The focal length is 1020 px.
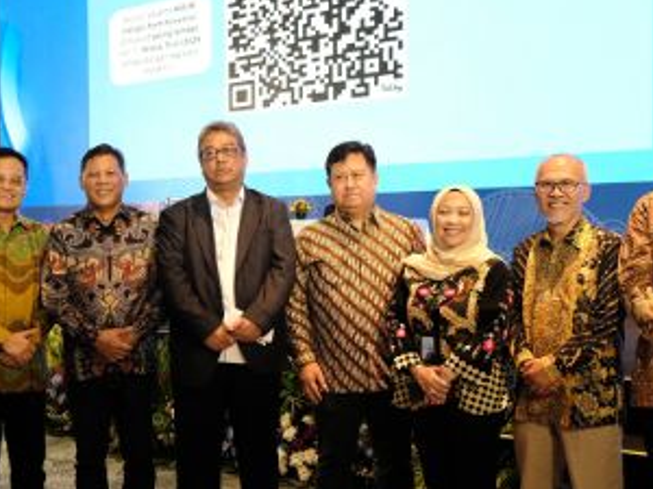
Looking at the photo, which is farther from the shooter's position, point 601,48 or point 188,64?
point 188,64

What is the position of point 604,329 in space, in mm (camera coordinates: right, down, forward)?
(710, 220, 2658)

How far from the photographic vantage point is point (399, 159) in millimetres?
6544

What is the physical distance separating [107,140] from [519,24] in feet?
11.7

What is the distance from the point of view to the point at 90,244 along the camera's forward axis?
3.03 m

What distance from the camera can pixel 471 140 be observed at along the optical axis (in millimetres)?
6240

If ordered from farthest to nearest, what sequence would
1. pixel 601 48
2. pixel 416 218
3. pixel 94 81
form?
pixel 94 81 → pixel 416 218 → pixel 601 48

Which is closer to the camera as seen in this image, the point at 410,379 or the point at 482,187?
the point at 410,379

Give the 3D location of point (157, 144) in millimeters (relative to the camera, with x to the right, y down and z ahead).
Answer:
(-1293, -763, 7760)

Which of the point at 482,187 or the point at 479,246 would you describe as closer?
the point at 479,246

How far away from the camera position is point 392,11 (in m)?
6.49

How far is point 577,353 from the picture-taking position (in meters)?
2.63

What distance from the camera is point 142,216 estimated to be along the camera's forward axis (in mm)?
3142

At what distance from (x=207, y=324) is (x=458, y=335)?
2.34ft

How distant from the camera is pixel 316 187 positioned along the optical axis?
6984mm

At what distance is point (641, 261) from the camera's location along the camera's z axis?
2605 mm

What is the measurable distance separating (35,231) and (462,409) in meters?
1.41

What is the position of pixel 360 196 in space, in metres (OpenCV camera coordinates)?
(0.10, -0.14, 3.04)

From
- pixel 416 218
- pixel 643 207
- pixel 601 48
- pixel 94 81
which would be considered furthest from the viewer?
pixel 94 81

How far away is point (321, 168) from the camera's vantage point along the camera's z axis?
22.8 ft

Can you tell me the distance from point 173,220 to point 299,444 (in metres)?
1.58

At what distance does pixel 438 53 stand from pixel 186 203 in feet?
11.9

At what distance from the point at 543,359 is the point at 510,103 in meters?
3.61
